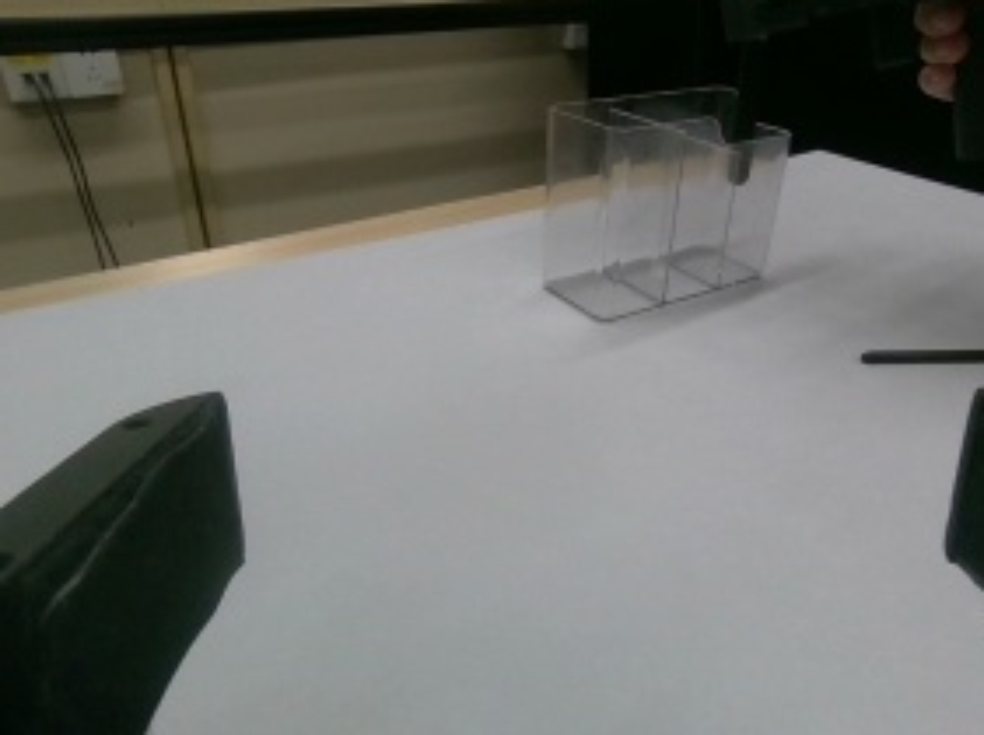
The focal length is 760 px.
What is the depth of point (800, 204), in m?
0.576
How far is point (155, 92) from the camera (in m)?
1.342
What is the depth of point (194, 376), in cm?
34.4
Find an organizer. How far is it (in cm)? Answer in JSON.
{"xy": [660, 169], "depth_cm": 36.9}
